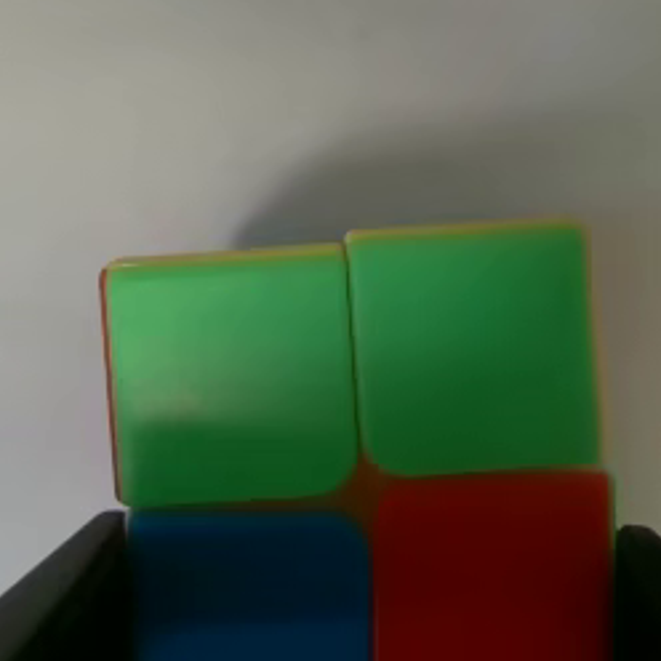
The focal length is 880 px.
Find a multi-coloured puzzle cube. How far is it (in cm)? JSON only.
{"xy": [353, 382], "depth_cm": 9.0}
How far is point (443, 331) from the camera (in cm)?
9.1
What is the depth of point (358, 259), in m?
0.091
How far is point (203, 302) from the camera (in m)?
0.091
